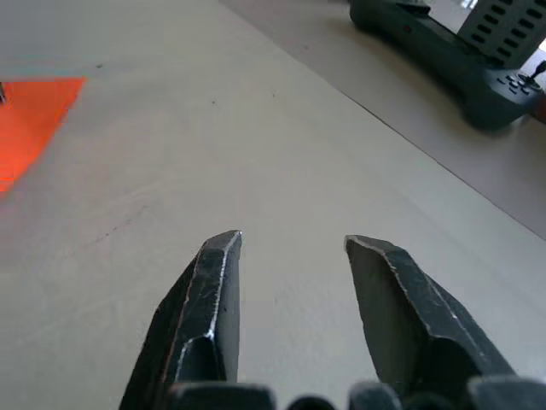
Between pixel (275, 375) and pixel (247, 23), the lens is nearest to pixel (275, 375).
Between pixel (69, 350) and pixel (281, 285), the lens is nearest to pixel (69, 350).
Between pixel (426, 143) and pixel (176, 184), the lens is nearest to pixel (176, 184).
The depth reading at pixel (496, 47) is three hundred twenty-seven millimetres.
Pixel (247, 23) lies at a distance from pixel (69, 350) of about two hundred ninety-nine millimetres.
